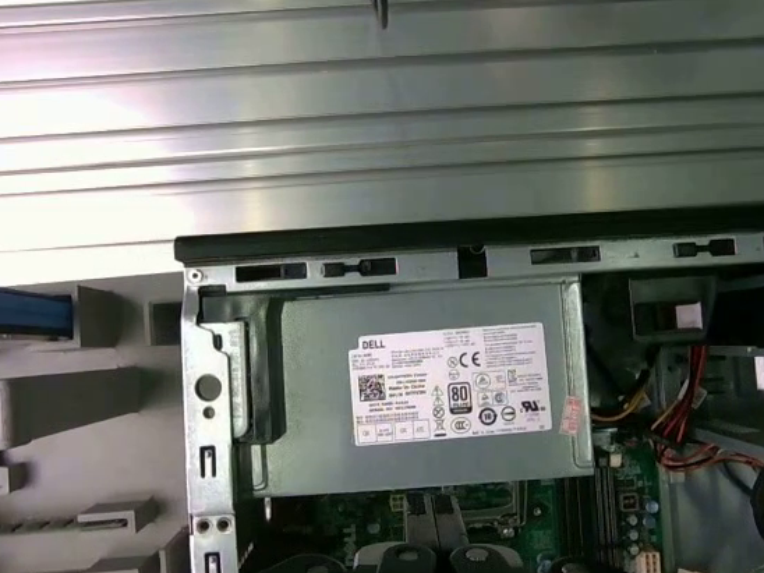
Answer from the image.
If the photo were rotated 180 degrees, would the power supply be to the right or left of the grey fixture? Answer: left
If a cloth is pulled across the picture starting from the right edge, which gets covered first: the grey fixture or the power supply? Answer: the power supply
